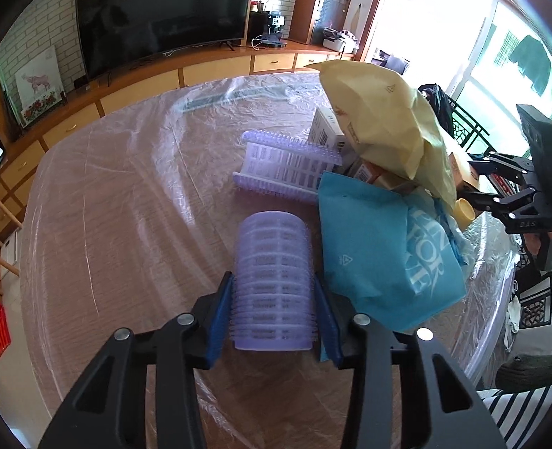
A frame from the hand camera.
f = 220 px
1. is pixel (200, 106) further away than 10 centimeters from cam
Yes.
2. Give me the difference in range between pixel (197, 79) and pixel (111, 196), the first being farther. A rough figure will do.
108 centimeters.
3. How far is pixel (205, 68) from where the picture was taken? A rough figure will do.
119 centimeters.
4. How far is pixel (269, 327) from me, looking through this camera? A rough figure will do.
8 centimeters.
5. Which of these two is further from the camera: pixel (213, 172), pixel (302, 137)?
Pixel (302, 137).
6. So how far is pixel (111, 196) from pixel (205, 68)? A rough figure will do.
154 centimeters.
7. How distant is pixel (213, 172) from pixel (269, 327)? A rough figure will do.
13 centimeters.
